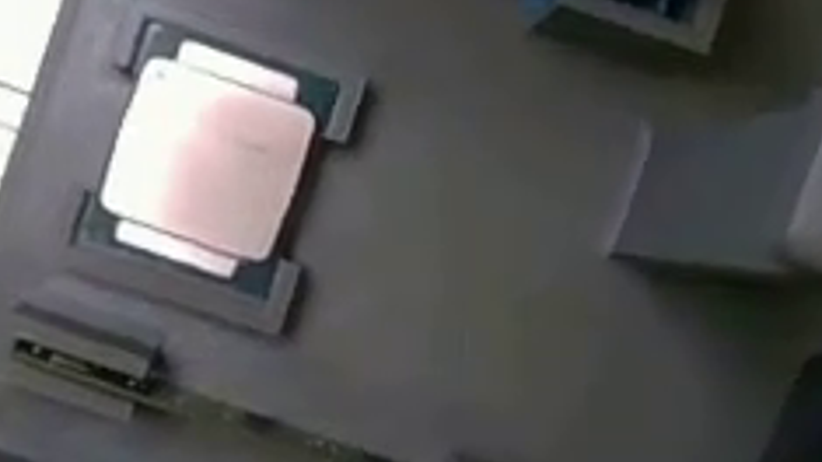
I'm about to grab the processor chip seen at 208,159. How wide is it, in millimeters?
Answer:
Around 42 millimeters.
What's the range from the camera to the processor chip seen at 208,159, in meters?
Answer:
Around 0.317 meters.
